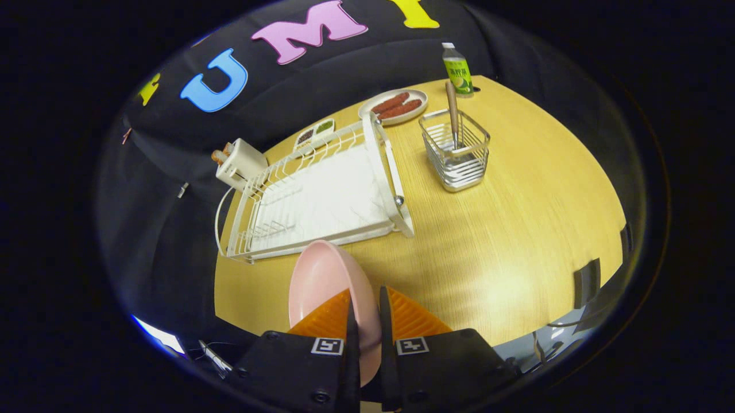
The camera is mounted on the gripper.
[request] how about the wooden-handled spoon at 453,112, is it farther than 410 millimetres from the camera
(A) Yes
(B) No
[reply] (B)
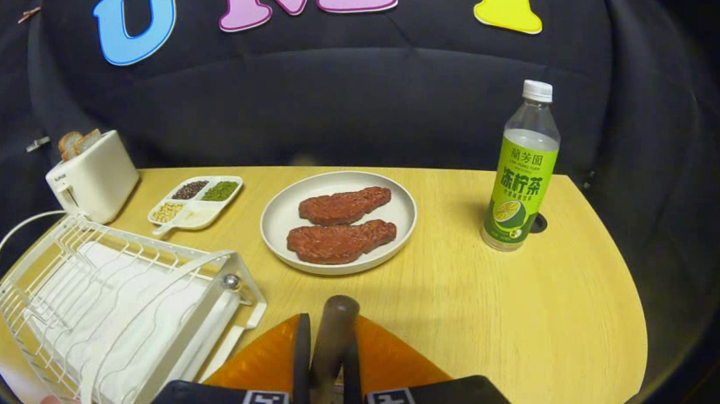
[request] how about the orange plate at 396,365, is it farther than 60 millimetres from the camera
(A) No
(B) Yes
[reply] (B)
